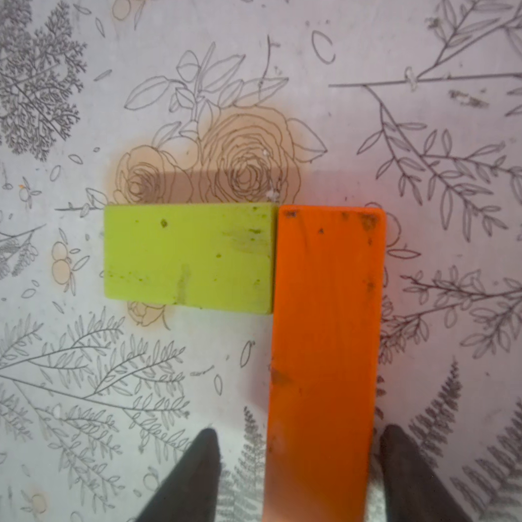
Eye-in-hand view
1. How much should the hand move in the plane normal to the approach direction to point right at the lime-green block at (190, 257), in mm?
34 to the left and 44 up
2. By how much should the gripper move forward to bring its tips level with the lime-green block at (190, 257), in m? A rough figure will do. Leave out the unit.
0.03
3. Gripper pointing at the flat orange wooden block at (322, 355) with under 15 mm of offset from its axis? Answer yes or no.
no
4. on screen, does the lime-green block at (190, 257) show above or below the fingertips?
above
